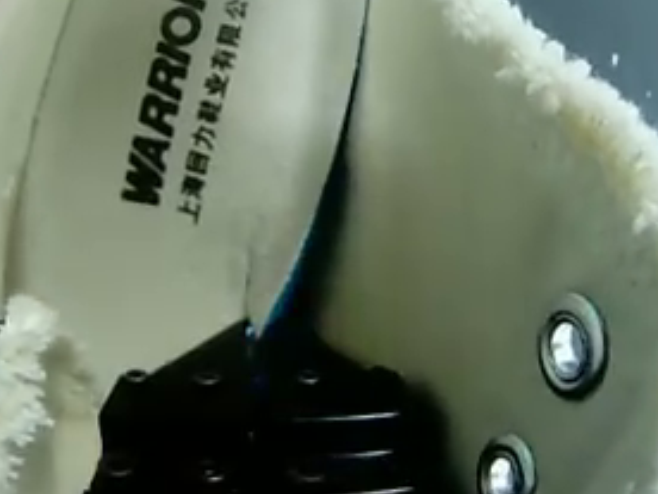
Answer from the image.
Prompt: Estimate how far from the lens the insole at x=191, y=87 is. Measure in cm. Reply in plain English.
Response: Around 9.0 centimeters.

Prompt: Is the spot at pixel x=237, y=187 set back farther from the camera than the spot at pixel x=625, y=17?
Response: No

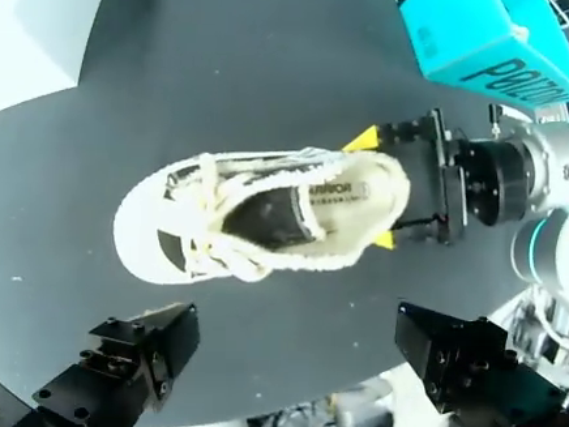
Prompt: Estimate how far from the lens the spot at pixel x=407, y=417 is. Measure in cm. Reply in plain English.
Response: Around 128.5 centimeters.

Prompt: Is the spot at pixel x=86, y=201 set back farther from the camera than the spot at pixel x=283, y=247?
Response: Yes

